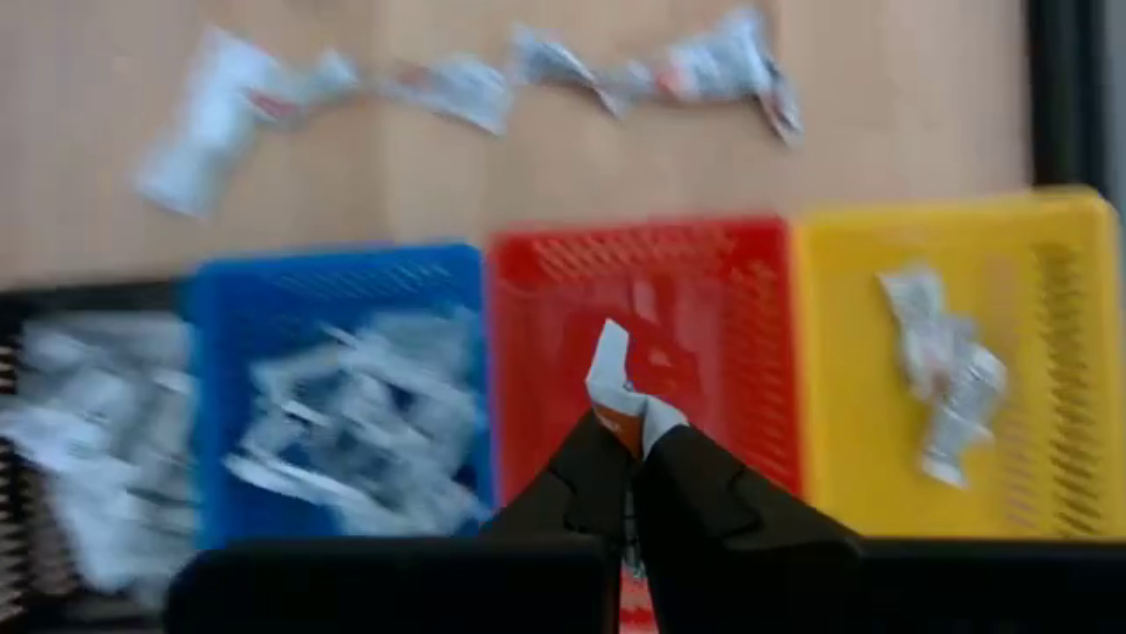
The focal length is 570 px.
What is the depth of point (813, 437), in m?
0.207
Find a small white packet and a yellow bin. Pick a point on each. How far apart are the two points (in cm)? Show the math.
Small white packet: pixel (460, 87), depth ≈ 26.8 cm
Yellow bin: pixel (1023, 249), depth ≈ 23.9 cm
Difference in the image plane ≈ 25.6 cm
Depth difference = 26.8 - 23.9 = 2.9 cm
Straight-line distance = √(difference in the image plane² + depth difference²) = √(25.6² + 2.9²) = 25.8 cm
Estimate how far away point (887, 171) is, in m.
0.262
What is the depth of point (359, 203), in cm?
27.0
